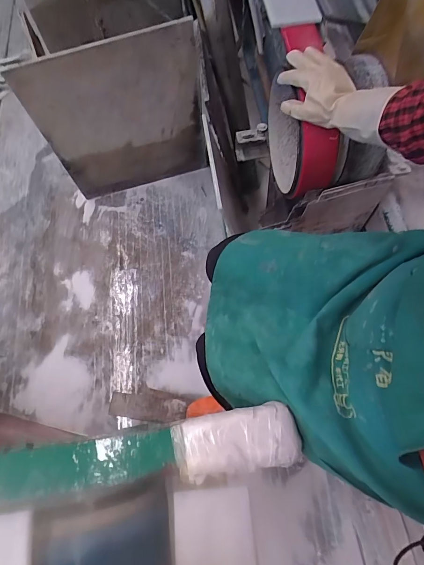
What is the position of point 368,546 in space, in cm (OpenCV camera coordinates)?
(40.7, 68.6, 85.9)

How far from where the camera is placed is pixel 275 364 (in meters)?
0.506

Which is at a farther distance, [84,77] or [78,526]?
[84,77]

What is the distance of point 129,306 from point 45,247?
448mm

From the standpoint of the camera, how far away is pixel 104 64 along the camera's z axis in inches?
37.95

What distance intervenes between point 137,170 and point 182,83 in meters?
0.400

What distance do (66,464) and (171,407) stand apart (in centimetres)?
57.4

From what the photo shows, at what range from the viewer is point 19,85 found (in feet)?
3.075

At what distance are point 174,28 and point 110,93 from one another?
0.282 metres

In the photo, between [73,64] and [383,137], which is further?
[73,64]

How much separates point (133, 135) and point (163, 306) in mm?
653

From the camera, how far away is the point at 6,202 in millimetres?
1438

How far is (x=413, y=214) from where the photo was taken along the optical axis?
950 mm

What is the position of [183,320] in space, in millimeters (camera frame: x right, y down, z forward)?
(-108, 144, 1262)

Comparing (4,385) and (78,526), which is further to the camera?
(4,385)

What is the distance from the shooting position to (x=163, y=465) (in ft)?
1.470

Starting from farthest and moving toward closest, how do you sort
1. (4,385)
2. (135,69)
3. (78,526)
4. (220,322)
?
(4,385) → (135,69) → (220,322) → (78,526)

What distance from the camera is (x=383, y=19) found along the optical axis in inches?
42.35

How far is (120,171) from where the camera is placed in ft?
4.404

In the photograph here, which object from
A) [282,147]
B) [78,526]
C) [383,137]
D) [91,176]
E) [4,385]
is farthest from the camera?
[91,176]

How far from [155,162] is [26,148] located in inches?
25.47

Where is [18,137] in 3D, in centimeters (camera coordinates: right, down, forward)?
(-90.3, -67.7, 154.4)

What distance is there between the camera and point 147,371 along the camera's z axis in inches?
46.67
